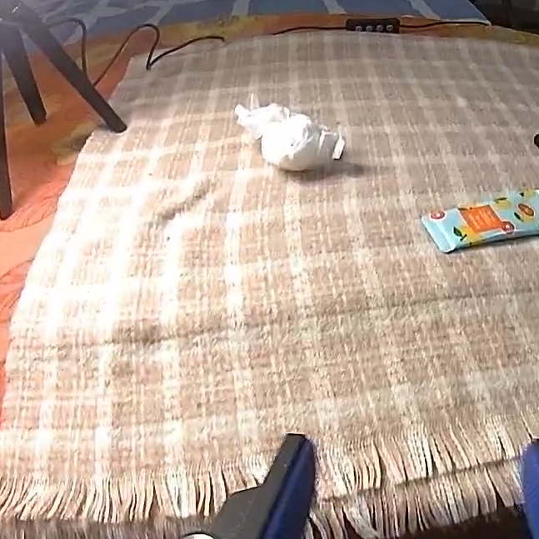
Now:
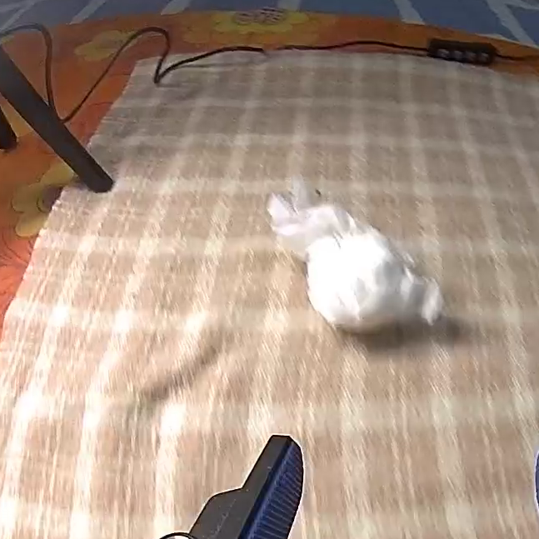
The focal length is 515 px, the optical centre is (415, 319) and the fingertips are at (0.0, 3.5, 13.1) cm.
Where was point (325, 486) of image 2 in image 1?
[274, 244]
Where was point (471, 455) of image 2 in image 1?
[369, 225]
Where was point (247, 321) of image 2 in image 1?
[224, 176]
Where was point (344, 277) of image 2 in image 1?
[284, 139]
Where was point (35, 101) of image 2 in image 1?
[76, 71]
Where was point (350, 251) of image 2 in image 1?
[286, 125]
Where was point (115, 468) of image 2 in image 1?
[140, 254]
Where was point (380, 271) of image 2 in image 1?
[304, 131]
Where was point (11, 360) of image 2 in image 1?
[65, 220]
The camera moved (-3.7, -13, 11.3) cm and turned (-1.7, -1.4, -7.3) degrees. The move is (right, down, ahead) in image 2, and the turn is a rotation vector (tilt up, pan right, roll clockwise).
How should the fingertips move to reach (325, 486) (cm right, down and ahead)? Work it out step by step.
Match in image 1: (274, 244)
Lens distortion: small
Corrected for the turn = (274, 244) rotated by (1.7, 1.4, 7.3) degrees = (298, 212)
Shift in y = 212 - 486 = -274 px
Pixels from centre = 212 - 319 = -107 px
Depth = (focal length * move down - pixels from centre * move ahead) / shift = (515 * (-13) - (-107) * 11.3) / (-274) = (-6695 - (-1209.1)) / (-274) = -5485.9 / (-274) = 20.0 cm
Right of the camera: about -3.7 cm
Down from the camera: about 6.8 cm
Offset = (right, down, depth) - fingertips = (-3.7, 6.8, 20.0) - (0.0, 3.5, 13.1) = (-3.7, 3.3, 6.9) cm
Between the fingers? no
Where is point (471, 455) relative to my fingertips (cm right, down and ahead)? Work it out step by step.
Match in image 1: (369, 225)
Lens distortion: small
Corrected for the turn = (369, 225) rotated by (1.7, 1.4, 7.3) degrees = (395, 205)
Shift in y = 205 - 455 = -250 px
Pixels from centre = 205 - 319 = -114 px
Depth = (focal length * move down - pixels from centre * move ahead) / shift = (515 * (-13) - (-114) * 11.3) / (-250) = (-6695 - (-1288.2)) / (-250) = -5406.8 / (-250) = 21.6 cm
Right of the camera: about 2.4 cm
Down from the camera: about 5.9 cm
Offset = (right, down, depth) - fingertips = (2.4, 5.9, 21.6) - (0.0, 3.5, 13.1) = (2.4, 2.4, 8.5) cm
Between the fingers? no
